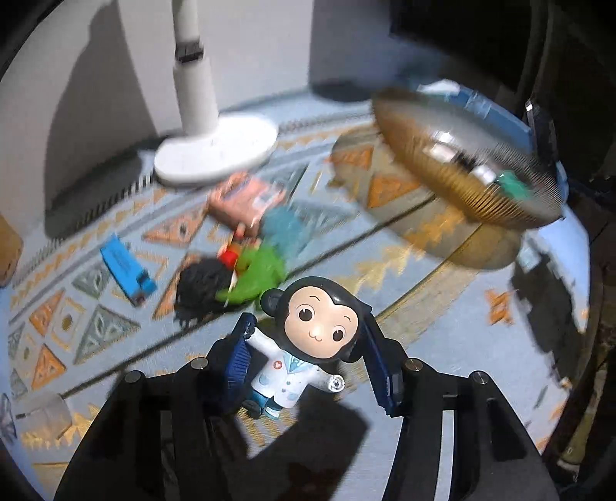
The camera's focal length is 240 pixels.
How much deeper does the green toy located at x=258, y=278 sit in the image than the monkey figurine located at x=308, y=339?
0.048 m

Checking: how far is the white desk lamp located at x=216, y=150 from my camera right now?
0.230 m

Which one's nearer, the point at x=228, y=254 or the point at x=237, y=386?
The point at x=237, y=386

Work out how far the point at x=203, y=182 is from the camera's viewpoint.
0.212 m

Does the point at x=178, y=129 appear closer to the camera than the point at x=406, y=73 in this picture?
Yep

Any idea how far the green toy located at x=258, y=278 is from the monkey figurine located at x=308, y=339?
0.060 m

